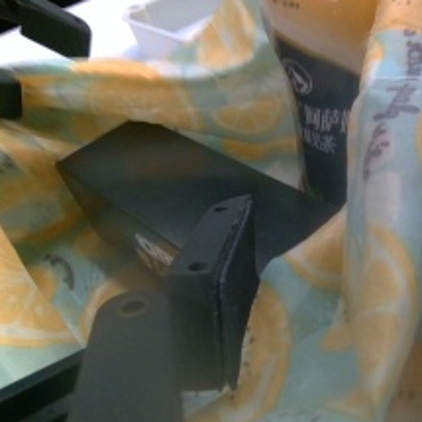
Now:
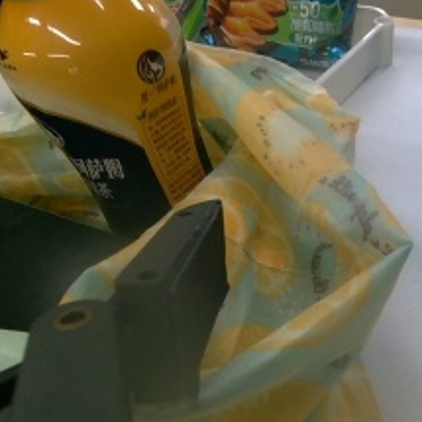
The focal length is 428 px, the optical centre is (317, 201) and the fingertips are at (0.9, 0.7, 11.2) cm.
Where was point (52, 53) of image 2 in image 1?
out of view
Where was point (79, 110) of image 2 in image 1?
[347, 55]
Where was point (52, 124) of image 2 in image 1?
[308, 68]
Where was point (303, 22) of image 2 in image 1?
out of view
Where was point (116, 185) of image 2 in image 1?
[341, 139]
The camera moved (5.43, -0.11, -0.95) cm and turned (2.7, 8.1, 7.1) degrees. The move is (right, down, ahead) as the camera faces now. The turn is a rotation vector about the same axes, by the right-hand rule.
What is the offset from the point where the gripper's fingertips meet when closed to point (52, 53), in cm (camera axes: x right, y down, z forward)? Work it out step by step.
In image 1: out of view, so can't triangulate
Estimated depth ≈ 12.6 cm
Right of the camera = (x − centre x) × depth / focal length = (52 − 317) × 12.6 / 428 = -7.8 cm
Down from the camera = (y − centre y) × depth / focal length = (53 − 201) × 12.6 / 428 = -4.4 cm
From the fingertips = (right, down, depth) − fingertips = (-7.8, -4.4, 12.6) − (0.9, 0.7, 11.2) = (-8.7, -5.1, 1.4) cm
Is that point where the fingertips would close? no
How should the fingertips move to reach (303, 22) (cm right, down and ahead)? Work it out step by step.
In image 1: out of view, so can't triangulate
Estimated depth ≈ 32.0 cm
Right of the camera = (x − centre x) × depth / focal length = (303 − 317) × 32.0 / 428 = -1.0 cm
Down from the camera = (y − centre y) × depth / focal length = (22 − 201) × 32.0 / 428 = -13.4 cm
From the fingertips = (right, down, depth) − fingertips = (-1.0, -13.4, 32.0) − (0.9, 0.7, 11.2) = (-1.9, -14.1, 20.8) cm
Is that point where the fingertips would close? no
